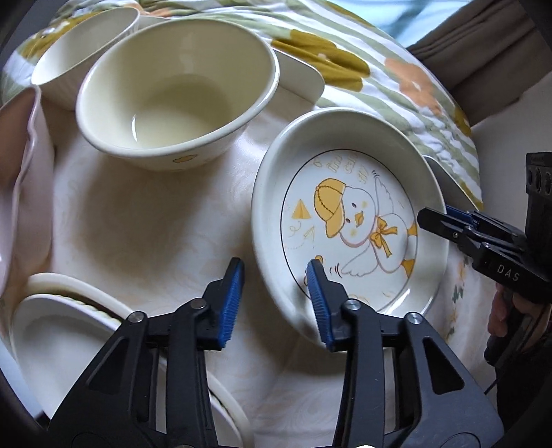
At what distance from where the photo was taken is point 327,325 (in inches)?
2.70

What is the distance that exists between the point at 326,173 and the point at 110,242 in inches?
5.91

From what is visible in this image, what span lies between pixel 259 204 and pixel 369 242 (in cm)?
8.9

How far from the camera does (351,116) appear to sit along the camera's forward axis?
13.2cm

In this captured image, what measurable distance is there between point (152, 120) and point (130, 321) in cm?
13.2

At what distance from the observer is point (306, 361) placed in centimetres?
11.7

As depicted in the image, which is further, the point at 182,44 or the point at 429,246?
the point at 429,246

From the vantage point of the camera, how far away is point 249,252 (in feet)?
0.414

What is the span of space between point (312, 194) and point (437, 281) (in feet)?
0.400

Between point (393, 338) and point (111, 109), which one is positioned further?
point (111, 109)

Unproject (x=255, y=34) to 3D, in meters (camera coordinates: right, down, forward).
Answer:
(-0.012, -0.107, 0.095)

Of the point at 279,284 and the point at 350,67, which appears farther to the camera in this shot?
the point at 350,67

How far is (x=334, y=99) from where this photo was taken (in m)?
0.388

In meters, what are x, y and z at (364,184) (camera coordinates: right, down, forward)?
(0.066, -0.020, 0.150)

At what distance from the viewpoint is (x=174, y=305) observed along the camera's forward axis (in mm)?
106

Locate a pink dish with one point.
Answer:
(21, 179)

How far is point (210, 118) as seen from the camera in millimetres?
136

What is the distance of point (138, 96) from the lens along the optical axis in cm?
11.6

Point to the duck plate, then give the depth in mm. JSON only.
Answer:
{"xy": [348, 214], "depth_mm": 141}
